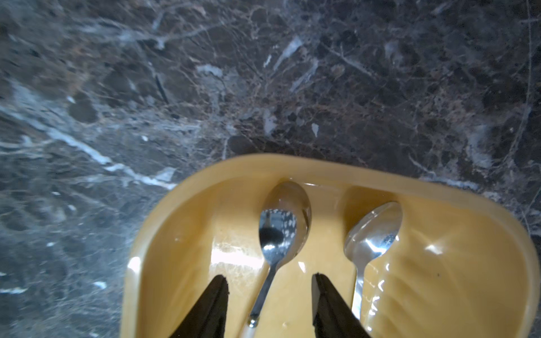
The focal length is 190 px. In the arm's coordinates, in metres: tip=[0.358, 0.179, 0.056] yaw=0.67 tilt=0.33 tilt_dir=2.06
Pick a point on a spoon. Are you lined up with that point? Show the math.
Spoon: pixel (370, 237)
Going straight down, the gripper lands at: (267, 262)
Offset right in the image ≈ 0.067 m
Offset up in the image ≈ 0.009 m
Image right, in the arm's axes = (cos(yaw), sin(yaw)) = (cos(0.67), sin(0.67)) = (0.784, 0.621)
Image up, in the arm's axes = (-sin(yaw), cos(yaw)) = (-0.621, 0.784)
Move = offset right * image right + offset up * image up = 0.067 * (0.784, 0.621) + 0.009 * (-0.621, 0.784) = (0.047, 0.049) m
Goal = tip + move = (0.358, 0.179) + (0.047, 0.049) = (0.405, 0.228) m
Length of the move = sqrt(0.047^2 + 0.049^2) = 0.068 m
Lined up (within 0.02 m)? 0.068 >= 0.02, so no
